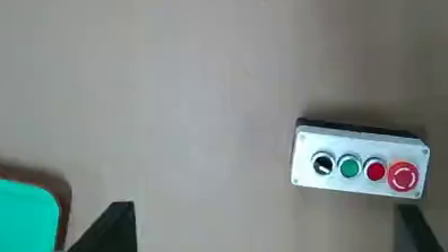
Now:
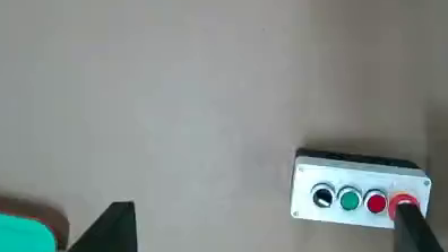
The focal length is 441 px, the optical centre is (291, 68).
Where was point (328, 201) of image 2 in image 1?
[328, 169]
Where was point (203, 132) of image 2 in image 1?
[203, 100]
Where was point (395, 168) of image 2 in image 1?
[394, 137]
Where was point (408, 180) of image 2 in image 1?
[407, 148]
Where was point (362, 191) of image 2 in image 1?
[362, 159]
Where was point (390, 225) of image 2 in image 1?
[390, 193]
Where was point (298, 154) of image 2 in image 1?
[298, 123]
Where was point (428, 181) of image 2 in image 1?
[426, 149]
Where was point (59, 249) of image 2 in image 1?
[60, 215]
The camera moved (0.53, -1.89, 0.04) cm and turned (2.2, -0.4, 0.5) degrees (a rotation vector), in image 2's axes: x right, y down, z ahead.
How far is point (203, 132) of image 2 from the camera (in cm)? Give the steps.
Match in image 1: (203, 100)
Lens distortion: small
With the camera's turn undone = (203, 100) rotated by (-2.2, 0.4, -0.5) degrees = (206, 118)
Shift in y = 118 - 132 = -14 px
Pixels from centre = 118 - 68 = 50 px
Depth = (focal length · move down - pixels from centre · move ahead) / shift = (441 · (-1.89) - 50 · 0.04) / (-14) = (-833.49 - 2) / (-14) = -835.49 / (-14) = 59.7 cm
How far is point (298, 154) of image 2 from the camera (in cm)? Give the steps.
Match in image 1: (298, 123)
Lens distortion: small
With the camera's turn undone = (298, 123) rotated by (-2.2, 0.4, -0.5) degrees = (302, 140)
Shift in y = 140 - 154 = -14 px
Pixels from centre = 140 - 68 = 72 px
Depth = (focal length · move down - pixels from centre · move ahead) / shift = (441 · (-1.89) - 72 · 0.04) / (-14) = (-833.49 - 2.88) / (-14) = -836.37 / (-14) = 59.7 cm
